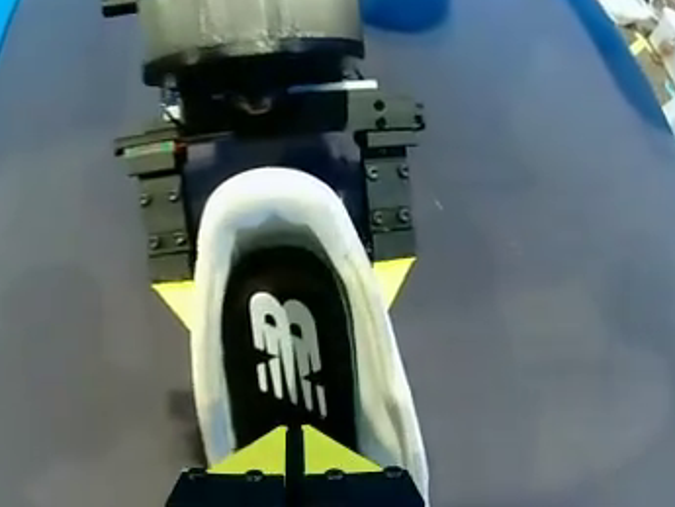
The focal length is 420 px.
Query: So how far away from us is the spot at pixel (x=165, y=370) in this picture?
Result: around 21.0 cm
Query: So how far away from us is the dark insole at (x=286, y=341) in this picture?
Result: around 18.5 cm
Query: So how far away from us is the spot at pixel (x=274, y=257) in this picture?
Result: around 18.3 cm
